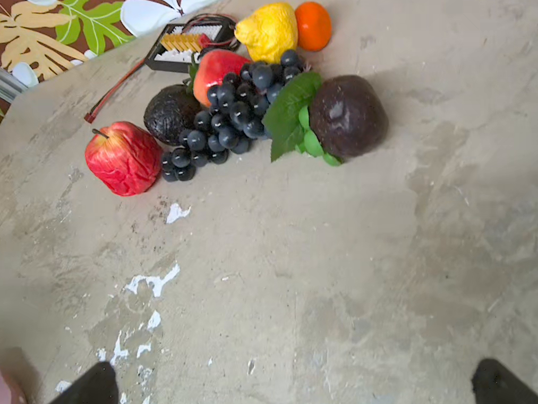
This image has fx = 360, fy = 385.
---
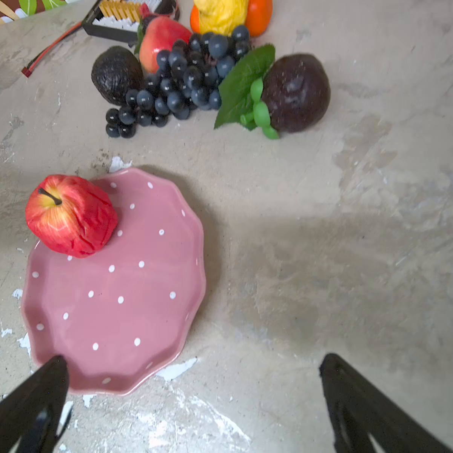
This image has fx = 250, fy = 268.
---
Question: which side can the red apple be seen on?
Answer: left

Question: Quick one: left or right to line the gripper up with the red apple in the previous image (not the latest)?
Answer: left

